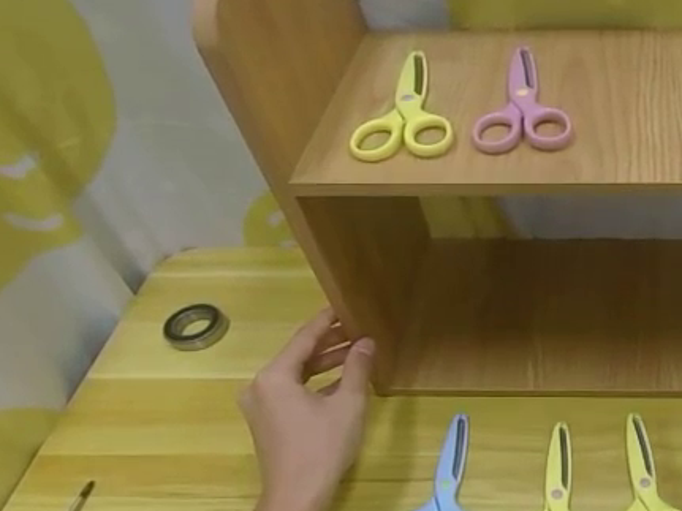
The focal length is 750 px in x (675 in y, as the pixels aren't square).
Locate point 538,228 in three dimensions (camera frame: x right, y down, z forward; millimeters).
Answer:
(187, -31, 732)

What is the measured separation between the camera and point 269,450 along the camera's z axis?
20.98 inches

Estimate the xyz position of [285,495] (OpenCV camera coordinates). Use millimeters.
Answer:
(-33, 168, 508)

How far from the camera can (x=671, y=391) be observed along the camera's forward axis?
57.9 cm

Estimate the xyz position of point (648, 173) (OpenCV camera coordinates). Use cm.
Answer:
(17.4, -5.6, 41.5)

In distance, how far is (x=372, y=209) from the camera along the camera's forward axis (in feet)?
2.086

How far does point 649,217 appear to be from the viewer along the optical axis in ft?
2.242

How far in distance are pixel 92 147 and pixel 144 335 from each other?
0.624 ft

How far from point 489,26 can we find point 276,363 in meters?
0.322

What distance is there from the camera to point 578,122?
46.8 centimetres

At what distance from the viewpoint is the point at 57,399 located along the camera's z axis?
753 mm

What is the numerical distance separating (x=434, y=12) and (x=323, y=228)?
21.9 centimetres

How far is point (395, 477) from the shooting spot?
23.80 inches

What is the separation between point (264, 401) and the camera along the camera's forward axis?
21.57 inches

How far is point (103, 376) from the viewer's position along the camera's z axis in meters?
0.766
